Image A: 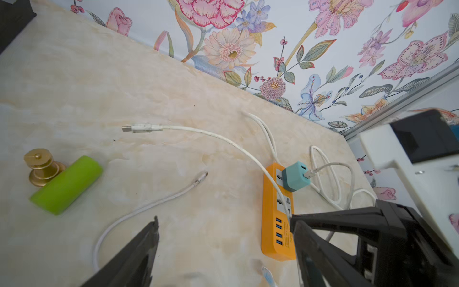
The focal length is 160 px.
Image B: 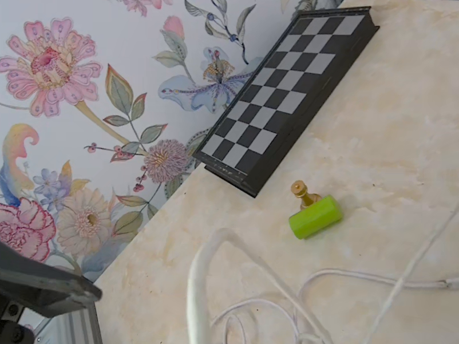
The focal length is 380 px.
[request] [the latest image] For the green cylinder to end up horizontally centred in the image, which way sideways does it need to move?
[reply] left
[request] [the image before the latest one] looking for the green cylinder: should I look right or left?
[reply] left
